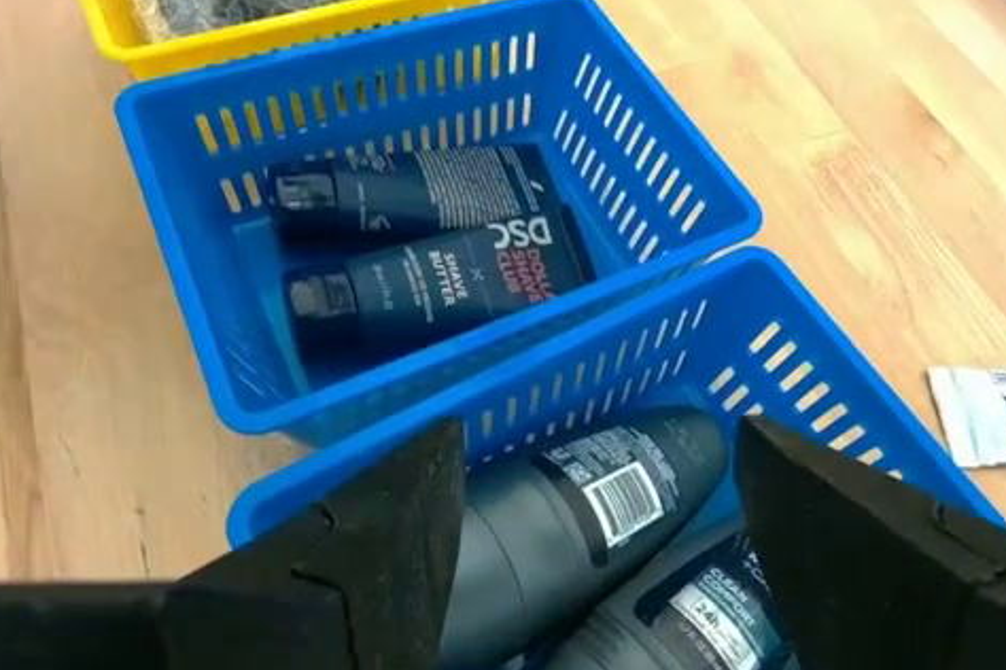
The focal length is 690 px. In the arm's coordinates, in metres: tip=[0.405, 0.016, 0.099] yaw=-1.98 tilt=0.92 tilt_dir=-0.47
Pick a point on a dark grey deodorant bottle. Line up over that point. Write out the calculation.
Dark grey deodorant bottle: at (578, 509)
Going straight down, the gripper lands at: (554, 545)
Offset right in the picture ≈ 0.006 m
Offset up in the picture ≈ 0.009 m
Picture right, in the arm's axes = (cos(yaw), sin(yaw)) = (cos(-1.98), sin(-1.98)) = (-0.398, -0.917)
Picture up, in the arm's axes = (-sin(yaw), cos(yaw)) = (0.917, -0.398)
Move = offset right × picture right + offset up × picture up = 0.006 × (-0.398, -0.917) + 0.009 × (0.917, -0.398) = (0.006, -0.009) m
New position = tip + move = (0.405, 0.016) + (0.006, -0.009) = (0.411, 0.007) m
Length of the move = √(0.006² + (-0.009)²) = 0.011 m
Lined up before moving (within 0.02 m)? 0.011 < 0.02, so yes
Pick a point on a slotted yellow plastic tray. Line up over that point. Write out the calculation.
Slotted yellow plastic tray: at (380, 7)
Going straight down, the gripper lands at: (554, 545)
Offset right in the picture ≈ -0.056 m
Offset up in the picture ≈ 0.162 m
Picture right, in the arm's axes = (cos(yaw), sin(yaw)) = (cos(-1.98), sin(-1.98)) = (-0.398, -0.917)
Picture up, in the arm's axes = (-sin(yaw), cos(yaw)) = (0.917, -0.398)
Move = offset right × picture right + offset up × picture up = -0.056 × (-0.398, -0.917) + 0.162 × (0.917, -0.398) = (0.171, -0.013) m
New position = tip + move = (0.405, 0.016) + (0.171, -0.013) = (0.576, 0.003) m
Length of the move = √(0.171² + (-0.013)²) = 0.171 m
Lined up before moving (within 0.02 m)? 0.171 ≥ 0.02, so no
